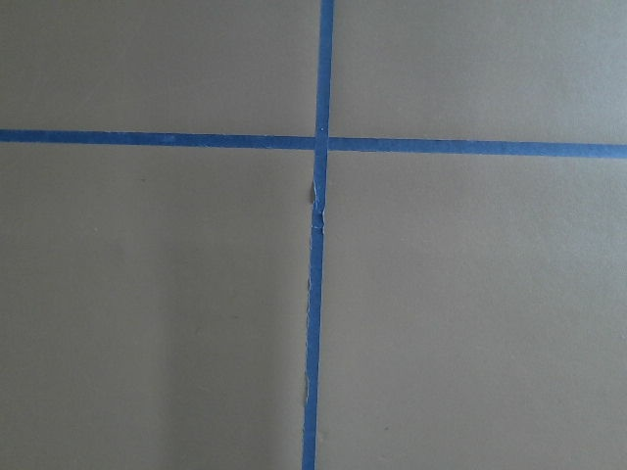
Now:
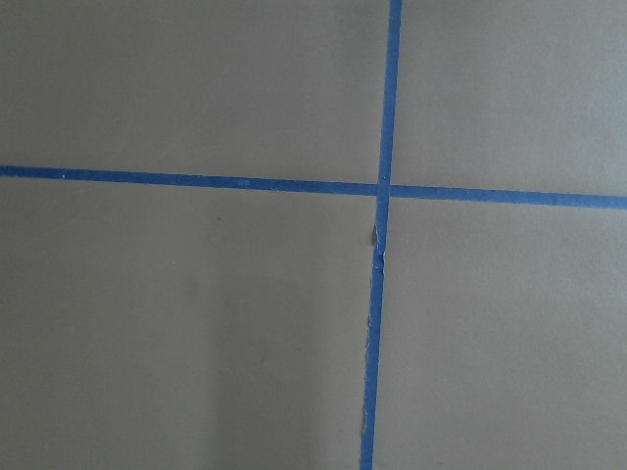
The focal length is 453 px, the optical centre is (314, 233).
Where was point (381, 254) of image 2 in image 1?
[320, 212]
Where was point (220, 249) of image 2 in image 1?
[146, 212]
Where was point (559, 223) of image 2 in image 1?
[508, 174]
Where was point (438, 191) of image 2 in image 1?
[380, 142]
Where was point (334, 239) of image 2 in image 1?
[269, 198]
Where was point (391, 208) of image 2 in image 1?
[330, 162]
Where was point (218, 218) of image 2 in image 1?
[143, 179]
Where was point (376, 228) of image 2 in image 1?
[314, 185]
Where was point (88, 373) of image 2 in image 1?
[11, 351]
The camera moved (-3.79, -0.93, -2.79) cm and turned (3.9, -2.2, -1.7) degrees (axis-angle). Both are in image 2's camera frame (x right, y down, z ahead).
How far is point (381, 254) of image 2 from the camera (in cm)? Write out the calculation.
Match in image 1: (320, 212)
Lens distortion: small
With the camera's turn undone = (320, 212) rotated by (-3.9, 2.2, 1.7) degrees = (338, 243)
Parallax in x = 338 - 381 = -43 px
Pixels from centre = 338 - 314 = 24 px
Depth = (focal length · move right - pixels from centre · move ahead) / parallax = (453 · (-3.79) - 24 · (-2.79)) / (-43) = (-1716.87 - (-66.96)) / (-43) = -1649.91 / (-43) = 38.4 cm
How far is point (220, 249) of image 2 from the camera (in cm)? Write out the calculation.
Match in image 1: (146, 212)
Lens distortion: small
With the camera's turn undone = (146, 212) rotated by (-3.9, 2.2, 1.7) degrees = (166, 238)
Parallax in x = 166 - 220 = -54 px
Pixels from centre = 166 - 314 = -148 px
Depth = (focal length · move right - pixels from centre · move ahead) / parallax = (453 · (-3.79) - (-148) · (-2.79)) / (-54) = (-1716.87 - 412.92) / (-54) = -2129.79 / (-54) = 39.4 cm
